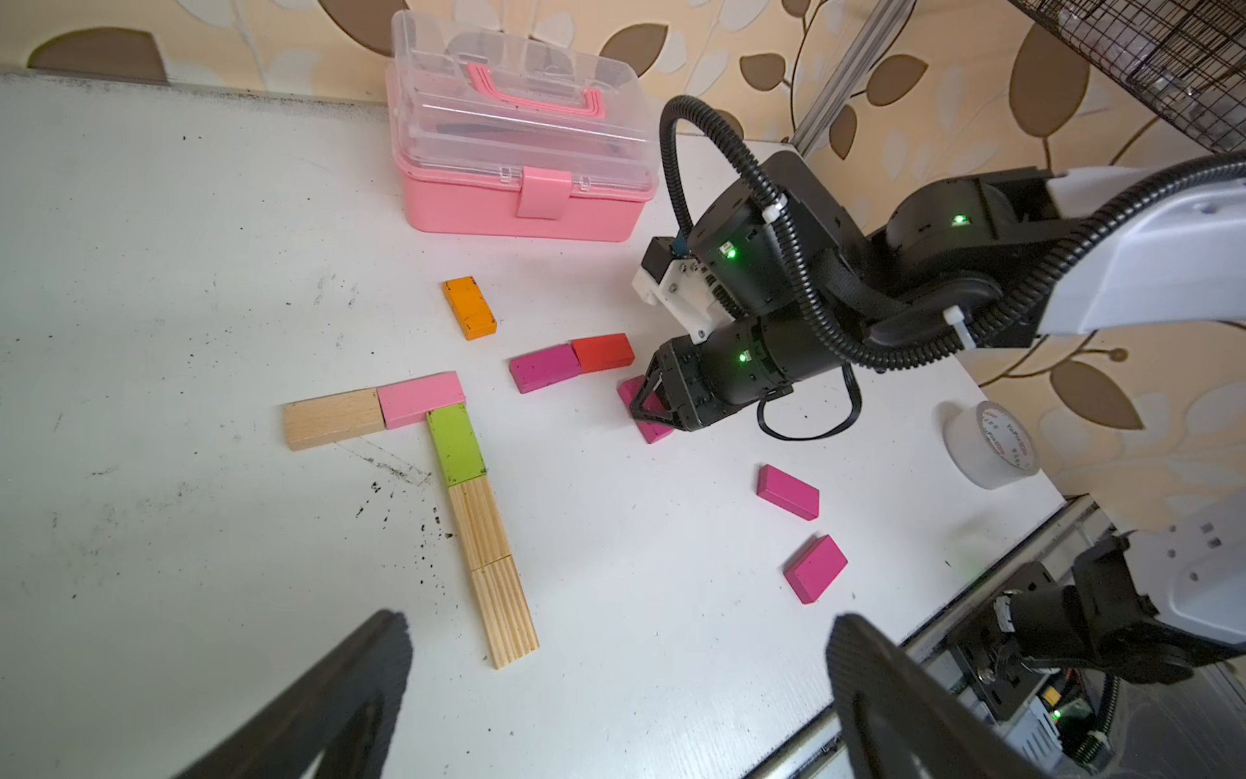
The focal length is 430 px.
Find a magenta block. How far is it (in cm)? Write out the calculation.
Pixel: (781, 488)
Edge pixels: (758, 477), (819, 508)
Apparent size = sqrt((819 - 758)**2 + (508 - 477)**2) = 68 px
Actual size ~ 6.7 cm
Distance = focal length * actual size / apparent size = 430 * 6.7 / 68 = 42.4 cm
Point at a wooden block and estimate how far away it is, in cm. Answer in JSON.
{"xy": [322, 420], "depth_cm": 31.0}
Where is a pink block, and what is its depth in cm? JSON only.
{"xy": [815, 569], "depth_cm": 38.4}
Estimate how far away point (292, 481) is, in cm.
29.6
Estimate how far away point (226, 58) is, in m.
0.446
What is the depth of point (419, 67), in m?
0.372
